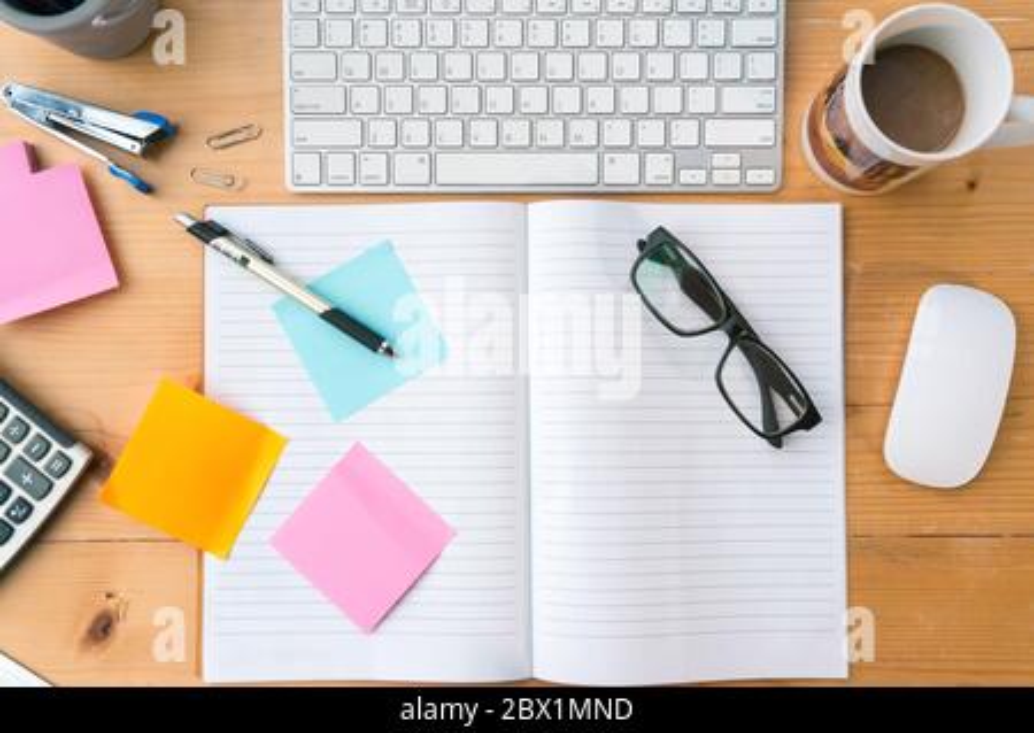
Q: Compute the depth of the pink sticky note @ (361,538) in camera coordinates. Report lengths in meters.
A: 0.725m
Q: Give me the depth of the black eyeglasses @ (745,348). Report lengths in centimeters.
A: 71.7cm
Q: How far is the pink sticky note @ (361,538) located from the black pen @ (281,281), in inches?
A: 6.0in
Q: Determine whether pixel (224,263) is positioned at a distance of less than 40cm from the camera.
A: No
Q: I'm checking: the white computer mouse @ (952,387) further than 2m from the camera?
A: No
